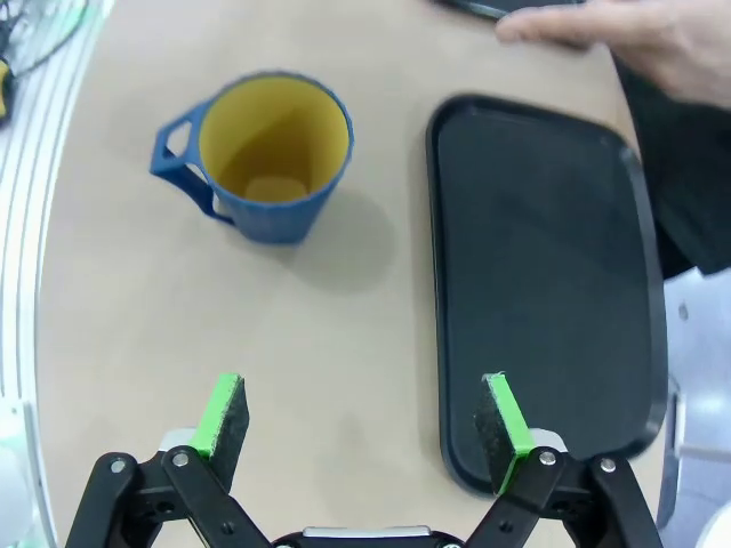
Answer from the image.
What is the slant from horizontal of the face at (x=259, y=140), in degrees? 86
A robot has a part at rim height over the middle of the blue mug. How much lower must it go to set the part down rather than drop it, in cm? 12
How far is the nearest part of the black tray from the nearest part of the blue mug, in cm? 9
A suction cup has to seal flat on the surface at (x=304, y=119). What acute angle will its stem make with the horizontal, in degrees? 2
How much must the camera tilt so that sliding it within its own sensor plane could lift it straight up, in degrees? 75
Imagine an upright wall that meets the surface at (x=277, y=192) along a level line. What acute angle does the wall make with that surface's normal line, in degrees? 13
